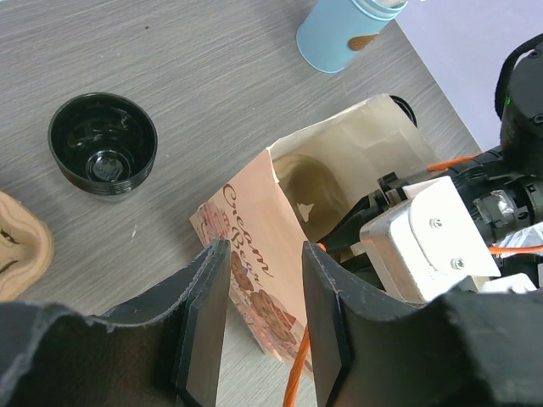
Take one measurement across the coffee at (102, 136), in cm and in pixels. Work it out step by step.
Physical size ≈ 9.4 cm
Edges: (102, 92), (102, 194)
Size in pixels = 194 − 92 = 102 px
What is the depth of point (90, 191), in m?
0.306
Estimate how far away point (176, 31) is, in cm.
49.3
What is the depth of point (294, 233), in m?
0.202
